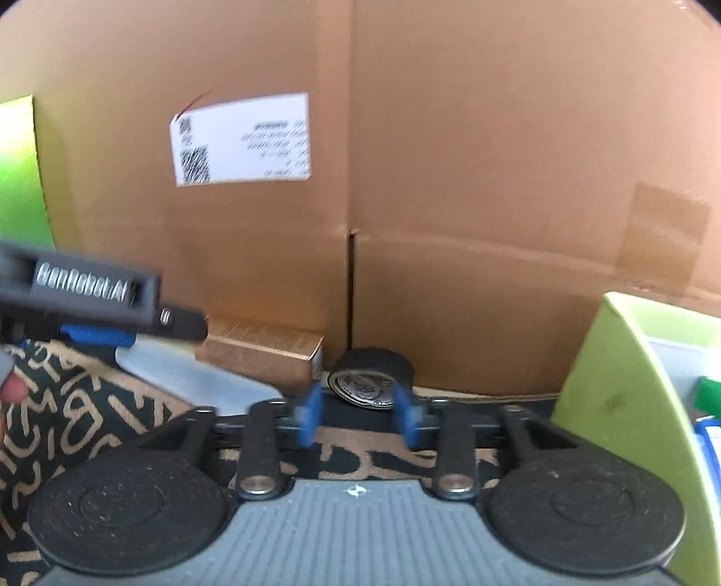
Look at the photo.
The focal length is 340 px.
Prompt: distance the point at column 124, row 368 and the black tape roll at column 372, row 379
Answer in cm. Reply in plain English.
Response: It's about 16.4 centimetres.

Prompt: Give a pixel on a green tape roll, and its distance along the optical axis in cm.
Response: The camera can't see the green tape roll from here.

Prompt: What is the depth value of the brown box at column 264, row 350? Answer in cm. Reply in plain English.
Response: 18.0 centimetres or so.

